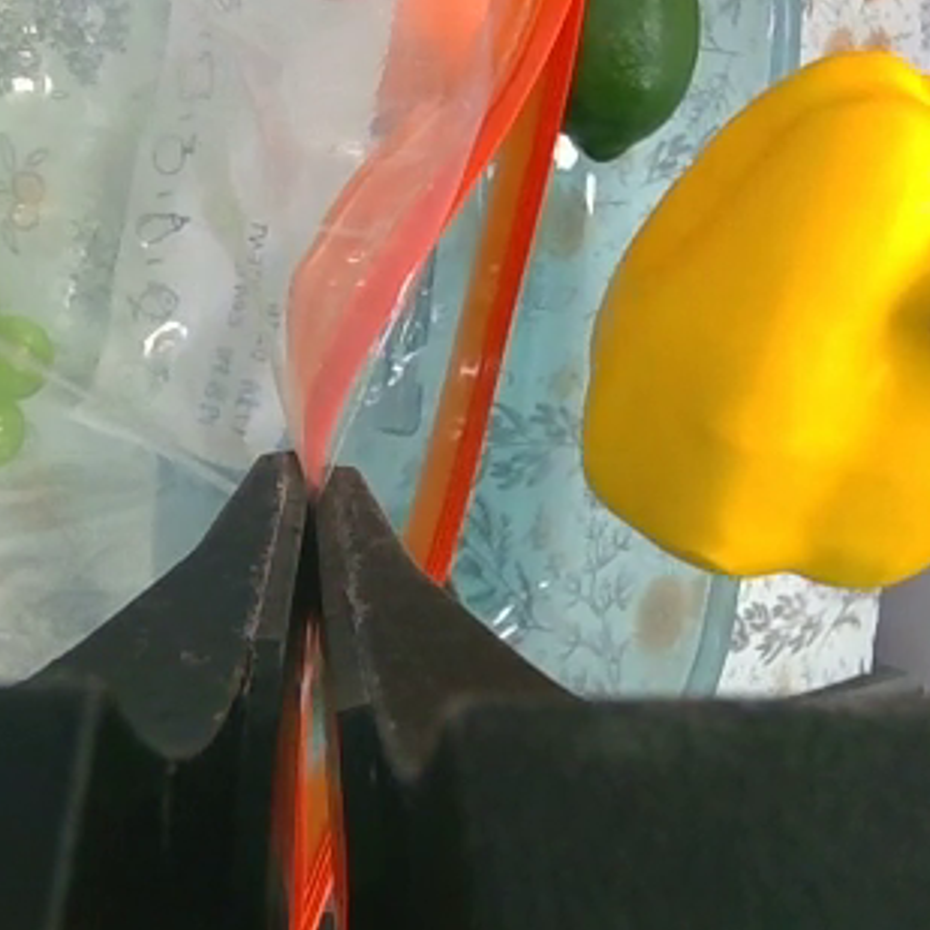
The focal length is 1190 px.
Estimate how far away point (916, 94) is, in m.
0.19
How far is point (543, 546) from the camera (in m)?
0.50
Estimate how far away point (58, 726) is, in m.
0.03
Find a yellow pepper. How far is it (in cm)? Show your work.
Location: (781, 410)
Endpoints: (743, 577), (914, 70)
Size in the image = sqrt((914 - 743)^2 + (577 - 70)^2) = 535 px
Actual size ≈ 8.9 cm
Depth = focal length * actual size / size in the image = 1190 * 8.9 / 535 = 19.8 cm
